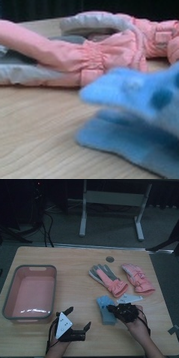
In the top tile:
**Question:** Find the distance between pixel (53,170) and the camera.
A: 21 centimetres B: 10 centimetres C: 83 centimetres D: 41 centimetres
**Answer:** A: 21 centimetres

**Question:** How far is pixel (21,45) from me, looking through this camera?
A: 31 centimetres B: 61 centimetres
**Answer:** A: 31 centimetres

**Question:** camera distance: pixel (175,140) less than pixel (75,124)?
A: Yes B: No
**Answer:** A: Yes

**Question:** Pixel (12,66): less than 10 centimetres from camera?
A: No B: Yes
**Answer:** A: No

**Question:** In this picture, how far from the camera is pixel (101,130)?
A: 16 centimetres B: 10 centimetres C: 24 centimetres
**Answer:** C: 24 centimetres

